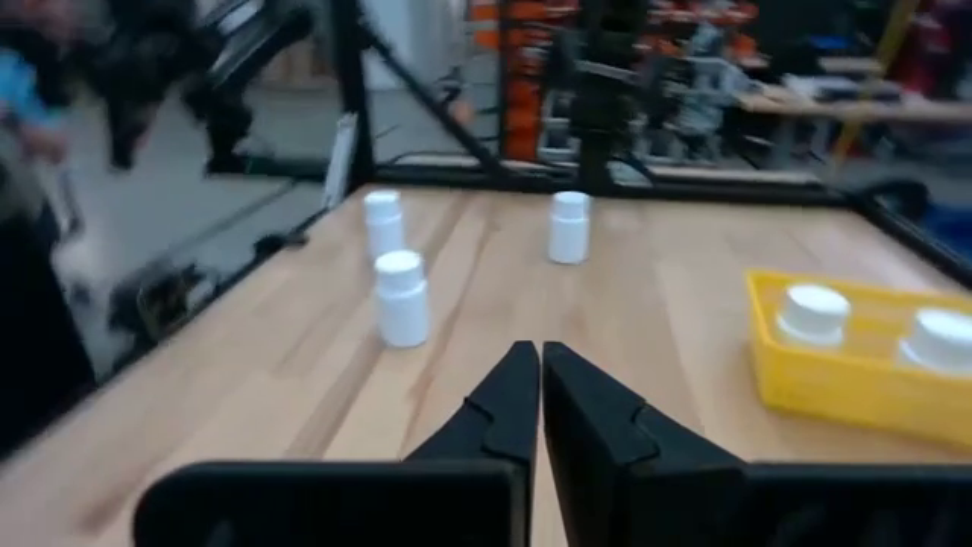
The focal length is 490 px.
For the yellow basket @ (x=845, y=385) to get to the bottle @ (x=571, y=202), it must be dragged across the image to the left.
Toward the yellow basket @ (x=845, y=385), the bottle must move in the image in this vertical direction: down.
Pushing the bottle to the yellow basket @ (x=845, y=385) moves it, in depth from the camera, closer
